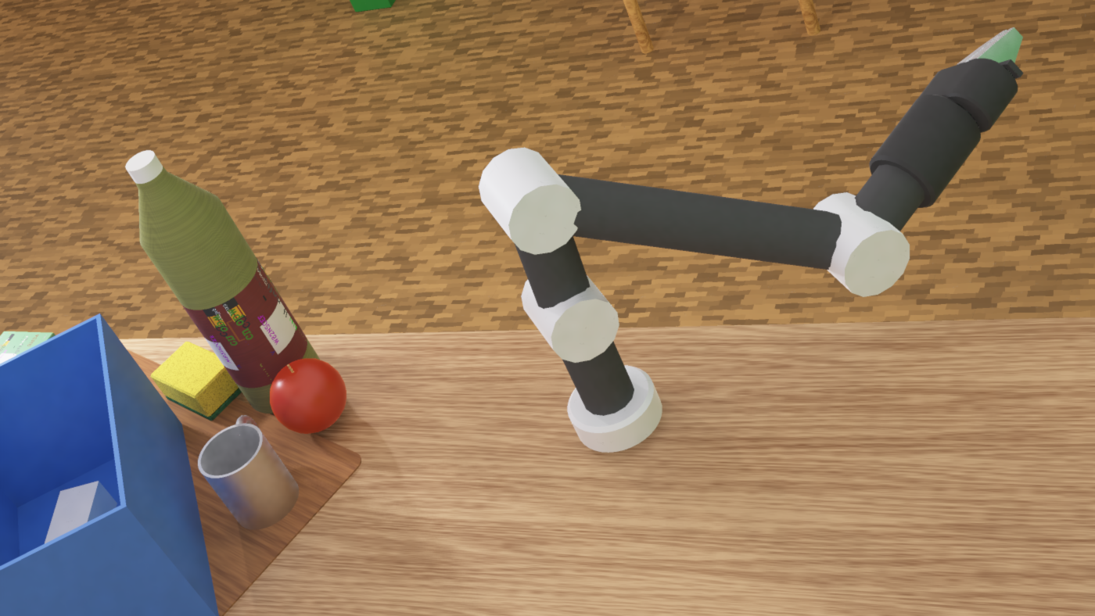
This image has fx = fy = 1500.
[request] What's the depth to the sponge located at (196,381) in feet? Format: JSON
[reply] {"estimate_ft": 5.3}
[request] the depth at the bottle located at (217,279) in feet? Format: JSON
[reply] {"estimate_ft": 4.8}
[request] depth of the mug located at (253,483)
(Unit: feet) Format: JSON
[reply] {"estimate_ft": 4.7}
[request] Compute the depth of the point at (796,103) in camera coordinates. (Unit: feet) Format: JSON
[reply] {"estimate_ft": 9.9}
